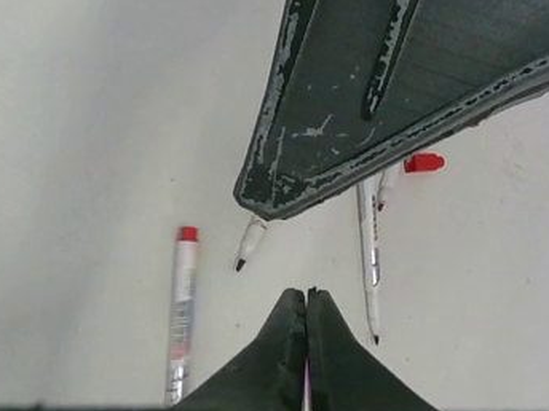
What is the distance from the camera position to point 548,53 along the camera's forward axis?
110mm

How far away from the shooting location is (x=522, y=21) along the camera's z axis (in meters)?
0.113

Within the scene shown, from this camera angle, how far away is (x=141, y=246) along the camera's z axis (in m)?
0.317

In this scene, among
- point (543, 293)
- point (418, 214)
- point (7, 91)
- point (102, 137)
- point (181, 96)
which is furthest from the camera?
point (543, 293)

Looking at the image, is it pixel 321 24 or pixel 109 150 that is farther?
pixel 109 150

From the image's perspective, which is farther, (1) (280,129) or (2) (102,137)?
(2) (102,137)

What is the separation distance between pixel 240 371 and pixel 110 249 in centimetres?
22.7

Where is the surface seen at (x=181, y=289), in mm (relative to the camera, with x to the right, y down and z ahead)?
(-49, 44, 328)

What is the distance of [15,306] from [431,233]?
290 mm

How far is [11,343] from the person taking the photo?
277mm

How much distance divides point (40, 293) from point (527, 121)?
0.437 m

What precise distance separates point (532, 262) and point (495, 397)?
12.6 centimetres

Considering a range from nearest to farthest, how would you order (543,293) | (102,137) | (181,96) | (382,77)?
(382,77) < (102,137) < (181,96) < (543,293)

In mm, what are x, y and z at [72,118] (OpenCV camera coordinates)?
(-95, -41, 302)

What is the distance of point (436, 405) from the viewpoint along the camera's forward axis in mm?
444

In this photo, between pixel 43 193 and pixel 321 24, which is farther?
pixel 43 193

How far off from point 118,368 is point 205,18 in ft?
0.635

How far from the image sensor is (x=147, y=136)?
1.066 ft

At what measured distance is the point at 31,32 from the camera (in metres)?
0.294

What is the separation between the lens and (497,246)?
0.504m

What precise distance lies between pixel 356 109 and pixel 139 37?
23.0cm

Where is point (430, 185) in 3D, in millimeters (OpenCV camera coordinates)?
(116, -15, 456)

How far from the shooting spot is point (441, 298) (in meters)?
0.454
